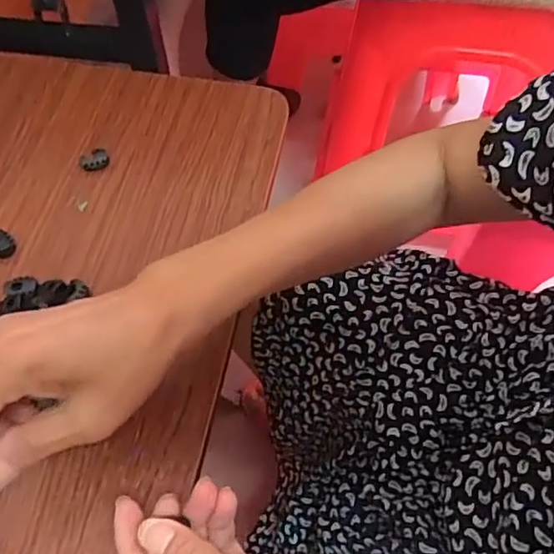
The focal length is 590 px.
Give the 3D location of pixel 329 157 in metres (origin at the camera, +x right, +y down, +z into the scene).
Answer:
(0.082, -0.186, 0.920)

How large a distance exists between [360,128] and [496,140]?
545 millimetres

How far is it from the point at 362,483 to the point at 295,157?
2.223ft

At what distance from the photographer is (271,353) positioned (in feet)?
1.917

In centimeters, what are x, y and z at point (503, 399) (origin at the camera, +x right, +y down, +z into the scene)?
(16.9, 9.1, 44.1)

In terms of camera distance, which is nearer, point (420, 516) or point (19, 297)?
point (19, 297)

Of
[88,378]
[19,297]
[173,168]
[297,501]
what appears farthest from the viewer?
[297,501]

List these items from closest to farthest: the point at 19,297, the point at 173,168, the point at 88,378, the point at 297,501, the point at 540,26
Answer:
the point at 88,378 < the point at 19,297 < the point at 173,168 < the point at 297,501 < the point at 540,26

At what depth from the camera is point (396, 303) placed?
1.702 ft

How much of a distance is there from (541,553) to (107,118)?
452 millimetres

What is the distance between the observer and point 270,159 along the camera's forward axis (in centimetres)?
47.5

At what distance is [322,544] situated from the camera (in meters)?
0.537

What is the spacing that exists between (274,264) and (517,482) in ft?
0.759

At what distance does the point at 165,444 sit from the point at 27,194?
0.225m

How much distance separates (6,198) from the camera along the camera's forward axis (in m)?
0.450

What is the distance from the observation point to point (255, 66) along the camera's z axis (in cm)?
94.8

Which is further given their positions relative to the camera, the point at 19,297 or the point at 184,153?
the point at 184,153

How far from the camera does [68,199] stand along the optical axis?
0.450 m

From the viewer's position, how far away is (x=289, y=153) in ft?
3.557

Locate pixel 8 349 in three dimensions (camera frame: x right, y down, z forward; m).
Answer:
(-0.119, 0.032, 0.262)

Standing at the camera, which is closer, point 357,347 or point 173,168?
point 173,168

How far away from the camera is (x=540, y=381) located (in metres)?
0.423

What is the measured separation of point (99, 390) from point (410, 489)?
324 millimetres
